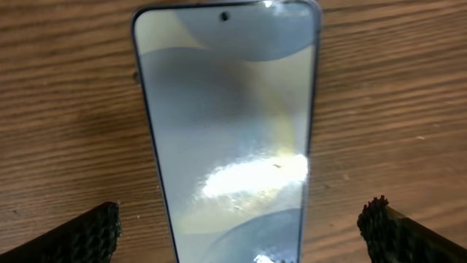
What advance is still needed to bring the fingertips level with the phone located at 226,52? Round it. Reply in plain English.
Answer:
The along-axis distance from the fingertips to the phone located at 226,52 works out to 4 cm.
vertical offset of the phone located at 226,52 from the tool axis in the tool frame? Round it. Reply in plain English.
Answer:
The TCP, moving up or down in gripper coordinates to center on the phone located at 226,52, needs to go 6 cm up.
